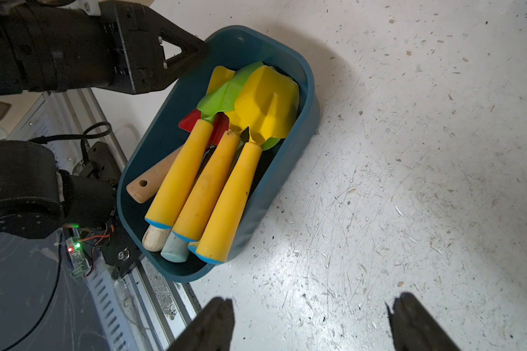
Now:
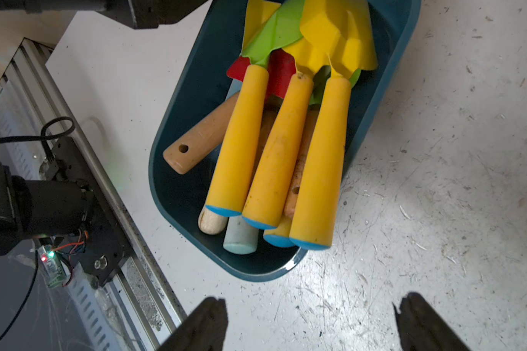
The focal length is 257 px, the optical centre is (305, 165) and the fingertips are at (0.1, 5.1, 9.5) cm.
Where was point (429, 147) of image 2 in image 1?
[419, 157]
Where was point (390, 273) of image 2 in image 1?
[387, 263]
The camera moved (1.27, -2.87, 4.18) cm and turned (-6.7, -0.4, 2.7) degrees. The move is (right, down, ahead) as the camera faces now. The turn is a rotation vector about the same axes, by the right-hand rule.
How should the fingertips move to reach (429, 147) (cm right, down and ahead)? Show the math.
In image 1: (419, 157)
Lens distortion: small
Without the rotation = (419, 157) rotated by (6.7, 0.4, -2.7) degrees = (421, 121)
Parallax in y = 121 − 147 = -26 px
Pixels from centre = 121 − 165 = -44 px
Depth = (focal length × move down − pixels from centre × move ahead) / parallax = (257 × (-2.87) − (-44) × 4.18) / (-26) = (-737.59 − (-183.92)) / (-26) = -553.67 / (-26) = 21.3 cm
Right of the camera = (x − centre x) × depth / focal length = (429 − 305) × 21.3 / 257 = 10.3 cm
Down from the camera = (y − centre y) × depth / focal length = (147 − 165) × 21.3 / 257 = -1.5 cm
Offset = (right, down, depth) − fingertips = (10.3, -1.5, 21.3) − (0.1, 5.1, 9.5) = (10.2, -6.6, 11.8) cm
Between the fingers? no
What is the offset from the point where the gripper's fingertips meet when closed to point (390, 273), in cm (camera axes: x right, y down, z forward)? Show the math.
In image 1: (387, 263)
Lens distortion: small
Without the rotation = (387, 263) rotated by (6.7, 0.4, -2.7) degrees = (390, 226)
Parallax in y = 226 − 273 = -47 px
Pixels from centre = 226 − 165 = 61 px
Depth = (focal length × move down − pixels from centre × move ahead) / parallax = (257 × (-2.87) − 61 × 4.18) / (-47) = (-737.59 − 254.98) / (-47) = -992.57 / (-47) = 21.1 cm
Right of the camera ≈ 7.0 cm
Down from the camera ≈ 8.3 cm
Offset = (right, down, depth) − fingertips = (7.0, 8.3, 21.1) − (0.1, 5.1, 9.5) = (6.9, 3.2, 11.6) cm
Between the fingers? no
